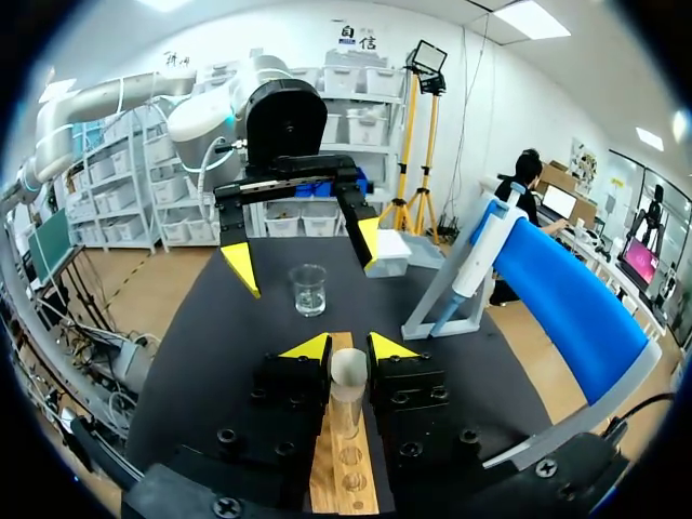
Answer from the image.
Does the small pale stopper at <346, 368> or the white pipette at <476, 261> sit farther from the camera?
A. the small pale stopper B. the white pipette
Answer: B
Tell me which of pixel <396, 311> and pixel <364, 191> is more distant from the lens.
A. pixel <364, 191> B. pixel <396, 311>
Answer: A
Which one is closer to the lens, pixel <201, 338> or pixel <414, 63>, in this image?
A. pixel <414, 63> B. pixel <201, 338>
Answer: B
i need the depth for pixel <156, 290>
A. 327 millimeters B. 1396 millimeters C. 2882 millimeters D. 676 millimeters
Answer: B
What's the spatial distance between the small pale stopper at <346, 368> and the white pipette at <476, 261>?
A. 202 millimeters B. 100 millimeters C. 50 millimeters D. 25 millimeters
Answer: A
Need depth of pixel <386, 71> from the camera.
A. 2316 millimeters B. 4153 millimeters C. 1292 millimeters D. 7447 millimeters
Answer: C
